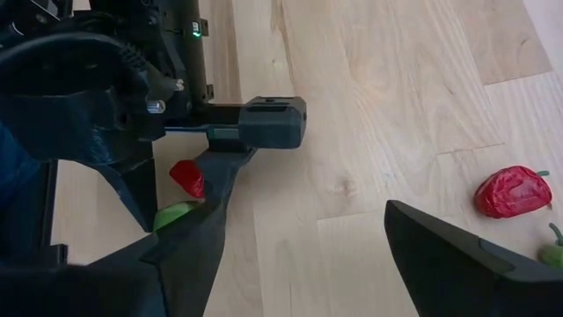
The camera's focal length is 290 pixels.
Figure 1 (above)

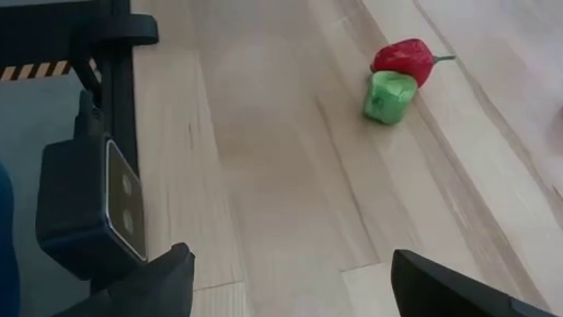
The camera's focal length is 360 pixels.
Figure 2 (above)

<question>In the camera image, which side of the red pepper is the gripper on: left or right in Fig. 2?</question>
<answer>left</answer>
